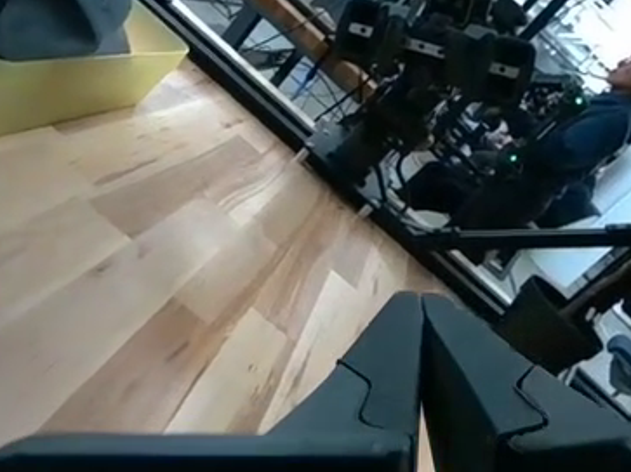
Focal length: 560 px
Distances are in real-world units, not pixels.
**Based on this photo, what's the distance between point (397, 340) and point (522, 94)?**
~48.7 cm

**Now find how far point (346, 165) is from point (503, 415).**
~67.7 cm

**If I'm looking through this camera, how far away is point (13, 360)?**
~26.4 cm

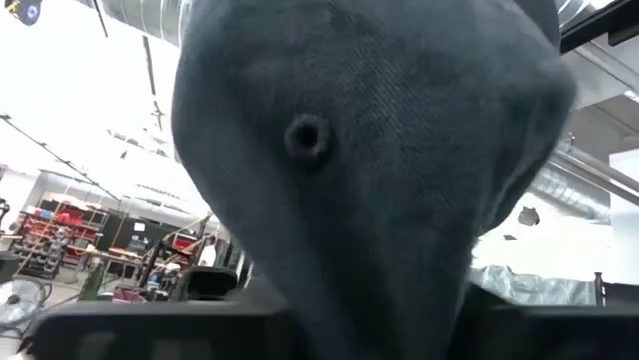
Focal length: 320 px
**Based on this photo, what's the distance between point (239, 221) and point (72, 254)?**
~553.5 cm

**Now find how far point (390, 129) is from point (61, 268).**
~561.8 cm

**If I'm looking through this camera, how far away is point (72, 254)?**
~434.4 cm

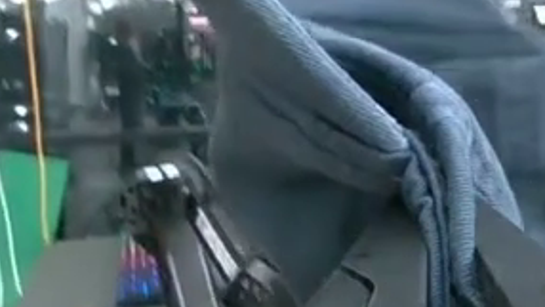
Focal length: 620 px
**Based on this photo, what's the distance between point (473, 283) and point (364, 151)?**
~2.9 cm

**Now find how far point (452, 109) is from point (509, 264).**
~3.2 cm

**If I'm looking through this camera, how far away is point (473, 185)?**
~9.2 cm

